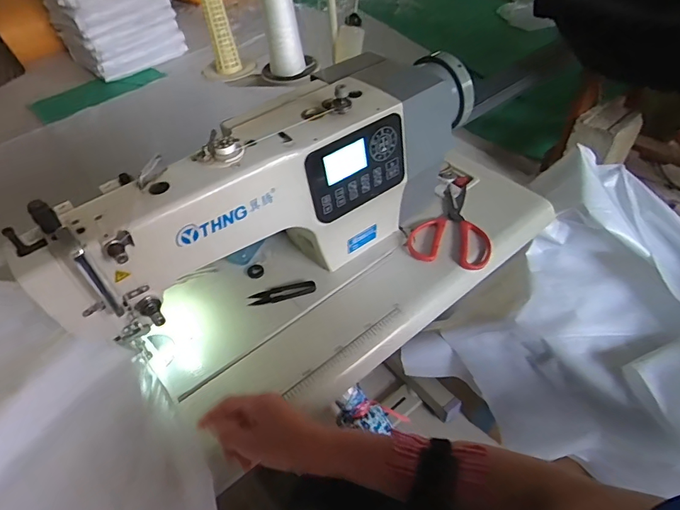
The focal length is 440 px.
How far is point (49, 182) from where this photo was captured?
2.356 meters

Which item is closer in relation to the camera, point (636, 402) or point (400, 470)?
point (400, 470)

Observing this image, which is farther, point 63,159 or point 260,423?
point 63,159

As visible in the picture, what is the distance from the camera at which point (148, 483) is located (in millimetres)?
488

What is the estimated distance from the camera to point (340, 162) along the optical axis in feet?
1.785

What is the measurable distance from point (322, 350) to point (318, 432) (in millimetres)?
149

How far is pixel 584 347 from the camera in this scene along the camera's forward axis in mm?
775

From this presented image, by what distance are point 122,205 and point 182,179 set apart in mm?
66

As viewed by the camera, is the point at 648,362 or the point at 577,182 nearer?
the point at 648,362

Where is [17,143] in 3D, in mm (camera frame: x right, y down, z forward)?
(-1648, -569, 2264)

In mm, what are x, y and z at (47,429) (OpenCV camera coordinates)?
(-298, 178, 451)

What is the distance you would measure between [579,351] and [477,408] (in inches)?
18.06

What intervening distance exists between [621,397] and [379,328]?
1.503ft

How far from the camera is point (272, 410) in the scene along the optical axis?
449 mm

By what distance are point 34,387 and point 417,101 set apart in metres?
0.629

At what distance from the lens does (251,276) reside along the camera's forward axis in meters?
0.676

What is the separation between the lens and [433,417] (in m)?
1.255

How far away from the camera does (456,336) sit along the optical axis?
93.1 centimetres

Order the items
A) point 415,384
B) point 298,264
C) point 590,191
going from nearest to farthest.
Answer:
point 298,264, point 590,191, point 415,384

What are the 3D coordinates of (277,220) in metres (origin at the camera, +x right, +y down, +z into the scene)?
(-0.077, -0.042, 0.540)

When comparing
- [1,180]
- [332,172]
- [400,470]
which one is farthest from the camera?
[1,180]

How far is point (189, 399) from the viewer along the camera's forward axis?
54.0 cm

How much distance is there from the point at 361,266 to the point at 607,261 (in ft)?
1.704
